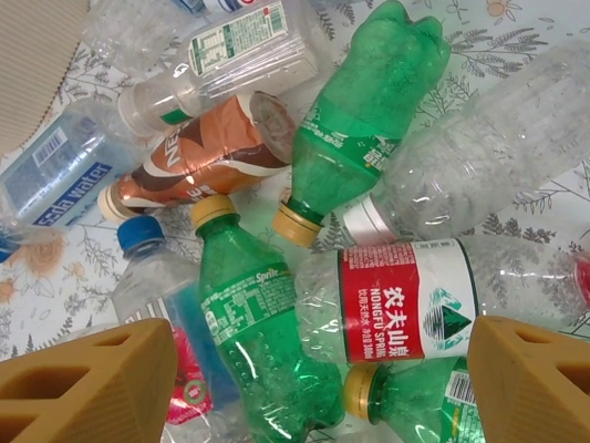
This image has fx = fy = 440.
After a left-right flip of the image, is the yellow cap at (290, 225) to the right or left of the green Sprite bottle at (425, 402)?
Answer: Right
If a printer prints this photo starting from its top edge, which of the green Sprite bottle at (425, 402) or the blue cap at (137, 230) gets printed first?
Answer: The blue cap
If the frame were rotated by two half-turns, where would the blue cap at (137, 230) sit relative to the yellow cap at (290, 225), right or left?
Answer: Left
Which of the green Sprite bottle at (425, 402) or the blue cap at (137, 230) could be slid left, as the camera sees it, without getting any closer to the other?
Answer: The blue cap
